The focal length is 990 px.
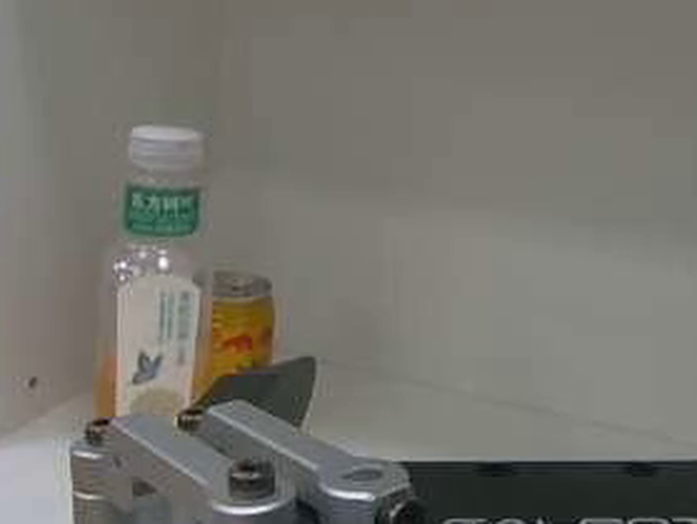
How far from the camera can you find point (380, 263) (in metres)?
0.757

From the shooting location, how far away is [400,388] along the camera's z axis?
757 mm

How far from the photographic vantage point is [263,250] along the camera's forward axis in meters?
0.794

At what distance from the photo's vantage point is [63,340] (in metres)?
0.683

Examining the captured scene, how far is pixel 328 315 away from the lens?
78.4 centimetres

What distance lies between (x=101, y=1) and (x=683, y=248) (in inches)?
16.52

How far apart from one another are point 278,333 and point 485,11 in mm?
303

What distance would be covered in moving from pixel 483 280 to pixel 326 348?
141mm

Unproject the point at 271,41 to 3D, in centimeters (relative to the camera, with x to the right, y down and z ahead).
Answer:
(-5.9, -16.9, 75.3)

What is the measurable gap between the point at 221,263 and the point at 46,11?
0.890 ft

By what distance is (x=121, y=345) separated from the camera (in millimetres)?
569

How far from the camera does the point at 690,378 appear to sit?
0.681 metres

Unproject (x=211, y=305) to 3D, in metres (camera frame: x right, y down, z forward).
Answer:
(-0.077, 0.023, 0.586)

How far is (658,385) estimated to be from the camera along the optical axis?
2.268 feet

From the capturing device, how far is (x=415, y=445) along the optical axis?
0.670 metres

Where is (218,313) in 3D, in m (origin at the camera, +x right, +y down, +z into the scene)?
(-0.080, 0.031, 0.649)

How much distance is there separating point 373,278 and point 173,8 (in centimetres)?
24.6

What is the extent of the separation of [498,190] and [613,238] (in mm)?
90
